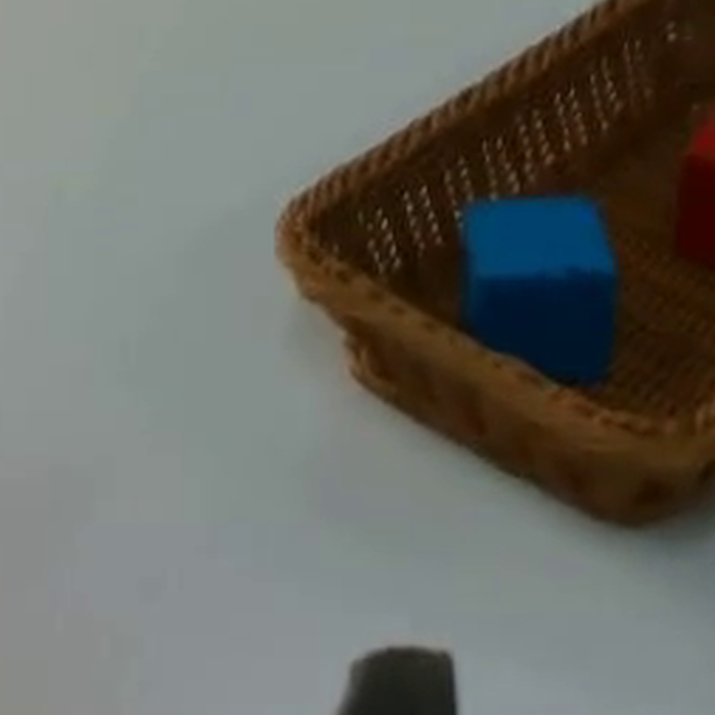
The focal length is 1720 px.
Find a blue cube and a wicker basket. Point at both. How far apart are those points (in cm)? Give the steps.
Blue cube: pixel (538, 252), depth ≈ 61.0 cm
Wicker basket: pixel (589, 111), depth ≈ 74.2 cm
Gap across the image ≈ 7.2 cm
Depth gap = 74.2 - 61.0 = 13.2 cm
Total distance = √(gap across the image² + depth gap²) = √(7.2² + 13.2²) = 15.0 cm
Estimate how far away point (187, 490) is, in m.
0.608
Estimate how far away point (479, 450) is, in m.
0.618
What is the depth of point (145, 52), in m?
0.844
